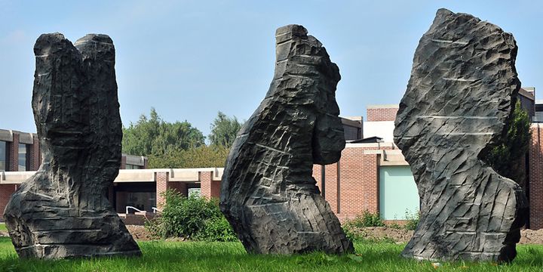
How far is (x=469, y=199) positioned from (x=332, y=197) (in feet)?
80.0

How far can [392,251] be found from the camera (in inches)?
478

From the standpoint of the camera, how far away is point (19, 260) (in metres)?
11.0

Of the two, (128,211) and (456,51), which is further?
(128,211)

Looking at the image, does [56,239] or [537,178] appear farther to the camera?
[537,178]

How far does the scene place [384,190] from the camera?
33500 mm

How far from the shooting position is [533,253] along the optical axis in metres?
12.5

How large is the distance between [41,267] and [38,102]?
98.5 inches

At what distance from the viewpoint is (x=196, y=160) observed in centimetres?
5797

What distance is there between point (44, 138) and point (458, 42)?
5917 mm

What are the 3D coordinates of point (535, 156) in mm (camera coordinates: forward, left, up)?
(32625, -10761, -844)

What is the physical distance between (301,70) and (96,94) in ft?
9.84

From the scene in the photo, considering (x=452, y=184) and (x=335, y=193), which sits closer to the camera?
(x=452, y=184)

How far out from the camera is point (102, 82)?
38.8 ft

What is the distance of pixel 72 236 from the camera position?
11.1 meters

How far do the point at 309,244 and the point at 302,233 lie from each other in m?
0.18

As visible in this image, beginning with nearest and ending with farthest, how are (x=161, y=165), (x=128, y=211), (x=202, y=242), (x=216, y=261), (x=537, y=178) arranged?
(x=216, y=261) < (x=202, y=242) < (x=537, y=178) < (x=128, y=211) < (x=161, y=165)

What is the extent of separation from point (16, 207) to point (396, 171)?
2382cm

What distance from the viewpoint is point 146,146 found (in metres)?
72.4

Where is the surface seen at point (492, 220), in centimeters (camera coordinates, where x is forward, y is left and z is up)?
(1013, -279, -106)

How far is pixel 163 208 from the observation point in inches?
874

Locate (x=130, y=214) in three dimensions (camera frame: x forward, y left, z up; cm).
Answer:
(3372, 592, -332)

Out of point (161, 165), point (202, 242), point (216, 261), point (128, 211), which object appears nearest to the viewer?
point (216, 261)
